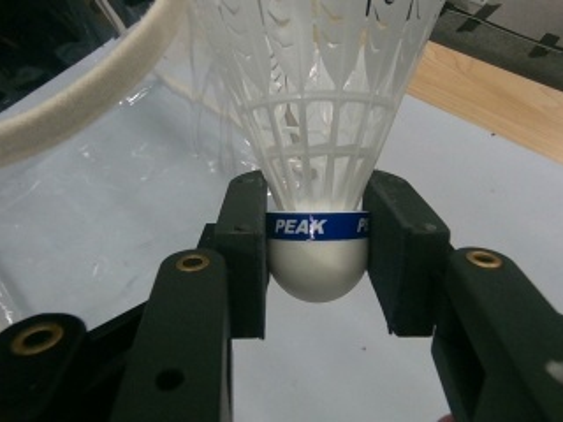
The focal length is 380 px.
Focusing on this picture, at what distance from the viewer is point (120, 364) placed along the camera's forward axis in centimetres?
6.6

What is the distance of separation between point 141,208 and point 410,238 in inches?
10.97

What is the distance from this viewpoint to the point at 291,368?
23.9 cm

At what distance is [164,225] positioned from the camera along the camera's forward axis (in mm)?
304

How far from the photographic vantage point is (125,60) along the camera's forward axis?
0.090 metres

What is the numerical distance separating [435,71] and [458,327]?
374 mm

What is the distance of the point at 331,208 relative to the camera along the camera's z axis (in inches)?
3.62

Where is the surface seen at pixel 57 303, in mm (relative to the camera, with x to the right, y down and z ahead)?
(-165, 68, 283)

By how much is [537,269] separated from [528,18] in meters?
1.551

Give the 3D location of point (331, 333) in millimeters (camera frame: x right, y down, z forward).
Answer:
(33, 79, 247)

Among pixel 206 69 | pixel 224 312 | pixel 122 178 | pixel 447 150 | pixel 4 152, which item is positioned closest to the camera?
pixel 224 312

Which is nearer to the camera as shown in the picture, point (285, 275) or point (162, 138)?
point (285, 275)

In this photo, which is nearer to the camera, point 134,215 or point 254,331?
point 254,331

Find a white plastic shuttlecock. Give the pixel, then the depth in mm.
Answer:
(315, 132), 83 mm

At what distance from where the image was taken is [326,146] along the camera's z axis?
0.084m

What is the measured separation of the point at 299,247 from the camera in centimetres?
8.9

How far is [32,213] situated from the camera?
329mm

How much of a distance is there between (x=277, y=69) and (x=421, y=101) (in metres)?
0.296
